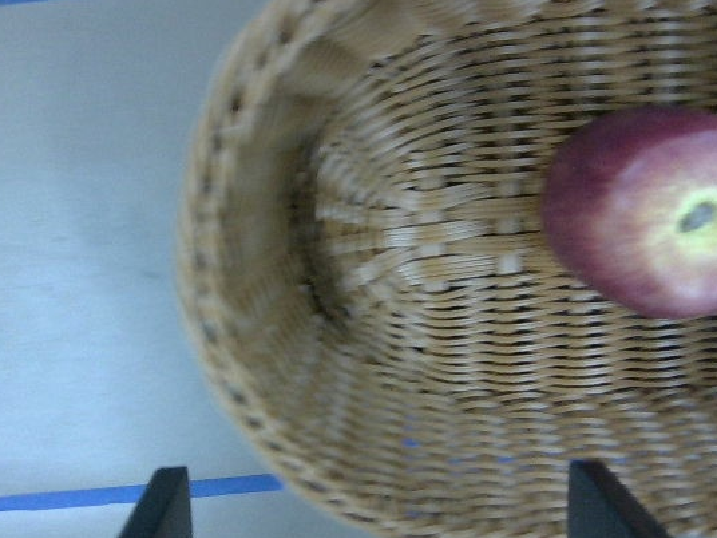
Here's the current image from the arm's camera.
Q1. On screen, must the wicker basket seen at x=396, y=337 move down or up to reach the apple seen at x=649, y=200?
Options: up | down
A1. up

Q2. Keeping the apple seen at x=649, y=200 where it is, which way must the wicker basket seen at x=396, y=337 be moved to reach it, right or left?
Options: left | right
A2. right

